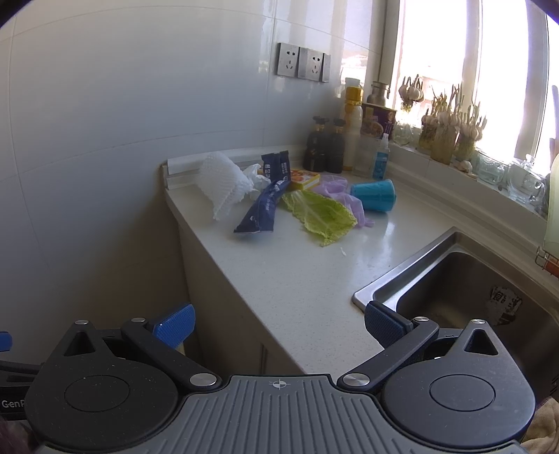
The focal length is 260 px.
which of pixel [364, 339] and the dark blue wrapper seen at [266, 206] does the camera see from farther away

The dark blue wrapper seen at [266, 206].

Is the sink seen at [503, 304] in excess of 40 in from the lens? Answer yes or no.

No.

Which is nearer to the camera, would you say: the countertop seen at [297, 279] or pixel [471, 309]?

The countertop seen at [297, 279].

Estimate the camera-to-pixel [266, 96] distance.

22.0 in.

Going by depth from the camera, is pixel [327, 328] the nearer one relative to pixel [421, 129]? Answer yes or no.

Yes.

